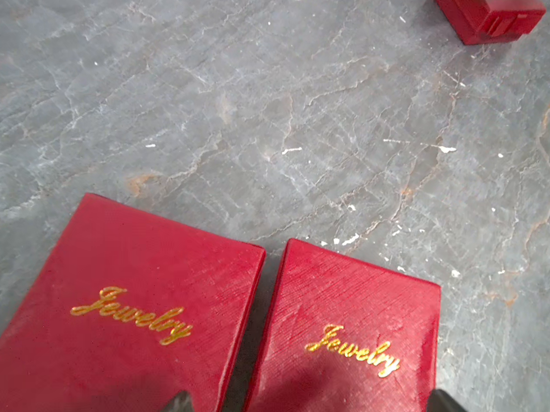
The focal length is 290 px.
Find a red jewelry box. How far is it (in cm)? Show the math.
Pixel: (123, 331)
Edges: (17, 310), (229, 377)
Apparent size = sqrt((229 - 17)^2 + (377 - 310)^2) = 222 px
True size: about 8.3 cm
Depth = focal length * true size / apparent size = 290 * 8.3 / 222 = 10.8 cm
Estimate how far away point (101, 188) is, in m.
0.168
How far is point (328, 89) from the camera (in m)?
0.238
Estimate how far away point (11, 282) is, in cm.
14.2
